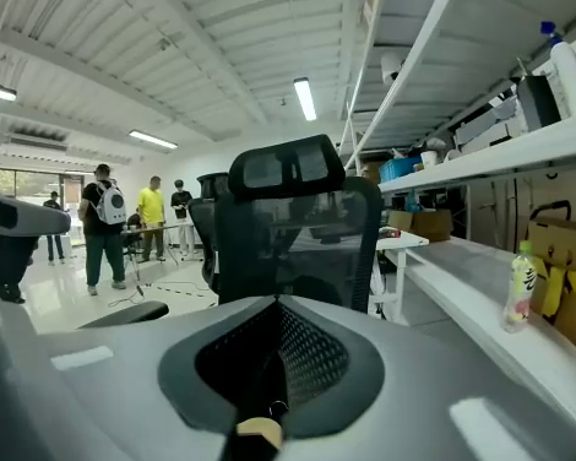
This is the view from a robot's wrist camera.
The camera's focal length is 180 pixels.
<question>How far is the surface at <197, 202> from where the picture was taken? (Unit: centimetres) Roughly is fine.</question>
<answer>Close to 104 centimetres.</answer>
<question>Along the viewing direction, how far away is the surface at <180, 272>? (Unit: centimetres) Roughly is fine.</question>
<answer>241 centimetres.</answer>
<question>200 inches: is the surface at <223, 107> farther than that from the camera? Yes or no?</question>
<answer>no</answer>
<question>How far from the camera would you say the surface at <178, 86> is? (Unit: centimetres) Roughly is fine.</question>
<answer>It's 182 centimetres away.</answer>
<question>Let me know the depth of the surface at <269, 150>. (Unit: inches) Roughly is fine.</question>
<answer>It's about 20 inches away.</answer>
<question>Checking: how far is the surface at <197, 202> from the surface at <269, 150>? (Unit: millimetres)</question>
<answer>Looks like 735 millimetres.</answer>
